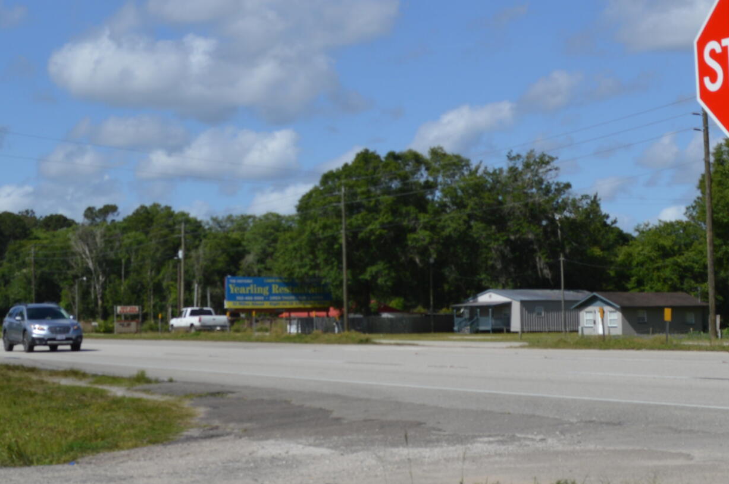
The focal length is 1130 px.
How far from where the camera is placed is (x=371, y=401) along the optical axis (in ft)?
60.2

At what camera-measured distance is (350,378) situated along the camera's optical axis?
80.7 ft

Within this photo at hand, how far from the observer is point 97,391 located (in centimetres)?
2201

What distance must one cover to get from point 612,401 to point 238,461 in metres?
7.85

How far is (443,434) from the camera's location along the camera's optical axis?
13470 mm

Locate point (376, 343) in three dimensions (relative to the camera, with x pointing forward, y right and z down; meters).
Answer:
(59.36, 0.53, 5.14)

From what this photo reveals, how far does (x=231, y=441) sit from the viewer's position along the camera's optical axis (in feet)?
44.0

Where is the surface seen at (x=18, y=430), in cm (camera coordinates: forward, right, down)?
(1454, -448, 243)

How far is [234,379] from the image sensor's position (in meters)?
25.1

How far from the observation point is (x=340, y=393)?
20.3m

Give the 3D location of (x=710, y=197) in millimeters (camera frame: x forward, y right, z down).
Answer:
(51164, 15032, -2081)

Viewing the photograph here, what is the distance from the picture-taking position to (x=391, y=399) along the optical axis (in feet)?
60.9

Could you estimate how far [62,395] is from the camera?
831 inches
